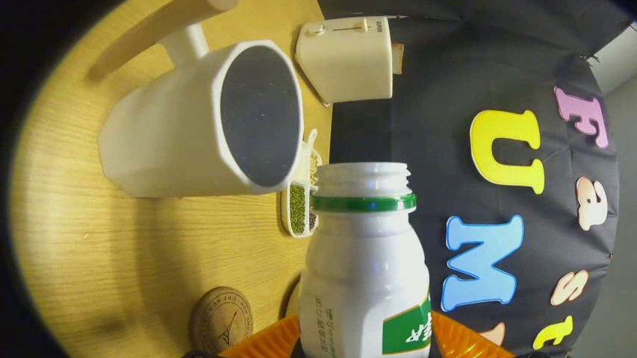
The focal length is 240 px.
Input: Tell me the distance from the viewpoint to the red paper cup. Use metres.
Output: I'd need a view that shows the red paper cup, and this one doesn't.
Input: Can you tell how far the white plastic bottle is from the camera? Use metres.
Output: It's roughly 0.072 meters from the lens.
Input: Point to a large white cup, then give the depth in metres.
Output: (x=199, y=131), 0.079 meters
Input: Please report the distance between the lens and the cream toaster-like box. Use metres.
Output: Close to 0.377 meters.
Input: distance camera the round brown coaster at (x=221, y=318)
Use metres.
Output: 0.175 meters.
